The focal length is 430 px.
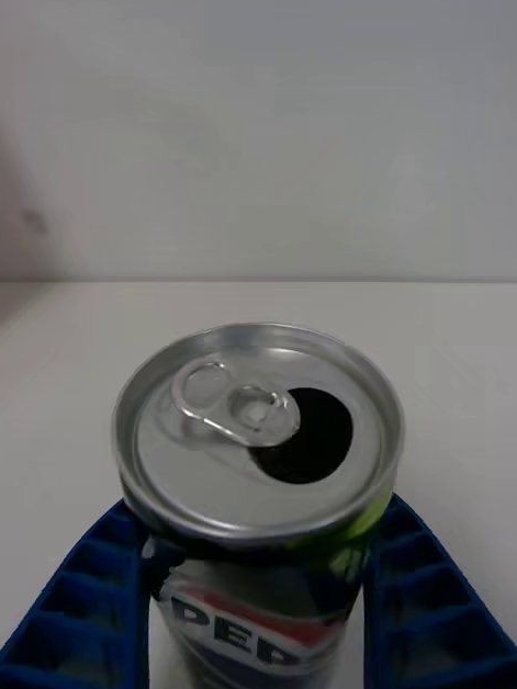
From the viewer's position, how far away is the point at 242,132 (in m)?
0.267

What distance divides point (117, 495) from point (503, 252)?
290 mm

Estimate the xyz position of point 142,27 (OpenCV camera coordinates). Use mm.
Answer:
(-65, -177, 238)

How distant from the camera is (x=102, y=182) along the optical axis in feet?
0.960

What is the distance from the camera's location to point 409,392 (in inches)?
9.03

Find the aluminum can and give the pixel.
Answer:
(258, 466)

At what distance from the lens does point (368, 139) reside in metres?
0.264

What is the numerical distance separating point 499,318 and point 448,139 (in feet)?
0.382

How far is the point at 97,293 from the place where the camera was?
12.86 inches

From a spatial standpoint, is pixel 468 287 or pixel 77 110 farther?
pixel 468 287

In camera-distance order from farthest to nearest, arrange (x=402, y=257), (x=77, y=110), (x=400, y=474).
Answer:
(x=402, y=257)
(x=77, y=110)
(x=400, y=474)

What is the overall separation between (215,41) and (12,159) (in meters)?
0.156

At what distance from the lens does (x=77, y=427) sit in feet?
0.712

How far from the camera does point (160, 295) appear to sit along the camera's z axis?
32.0cm

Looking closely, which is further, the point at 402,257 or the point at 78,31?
the point at 402,257

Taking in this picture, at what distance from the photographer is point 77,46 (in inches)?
9.67

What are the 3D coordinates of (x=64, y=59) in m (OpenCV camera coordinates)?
(-0.114, -0.167, 0.250)

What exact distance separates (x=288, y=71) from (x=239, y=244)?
111mm
